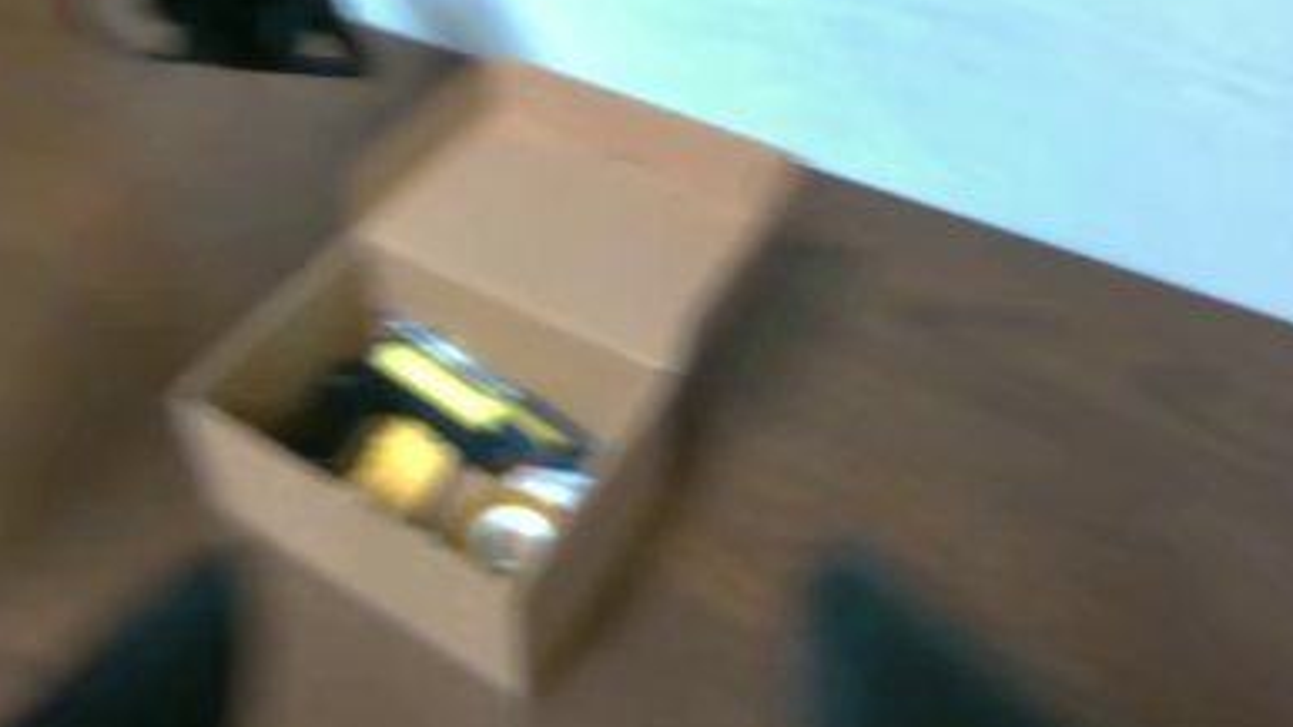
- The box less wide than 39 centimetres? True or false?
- true
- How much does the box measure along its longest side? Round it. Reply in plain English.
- End to end, the box spans about 30 centimetres.
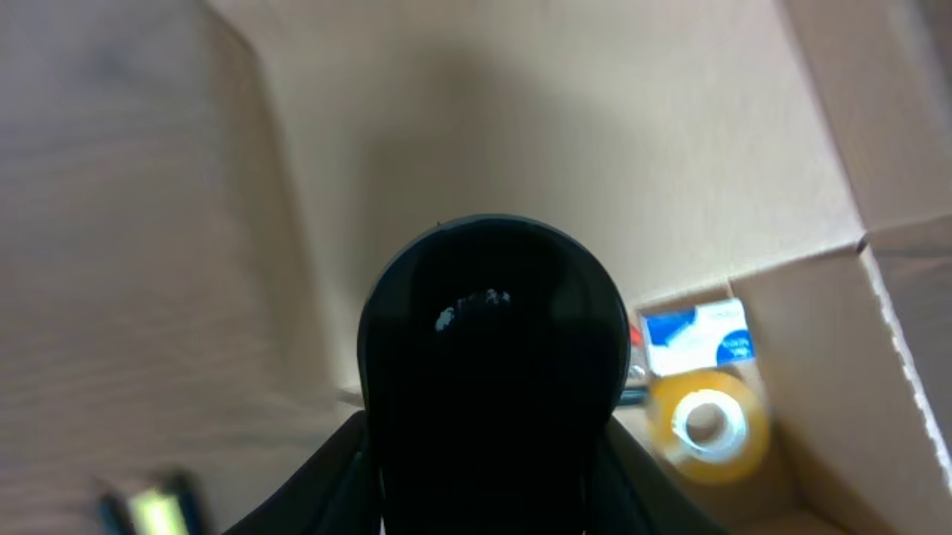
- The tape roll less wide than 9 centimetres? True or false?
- true
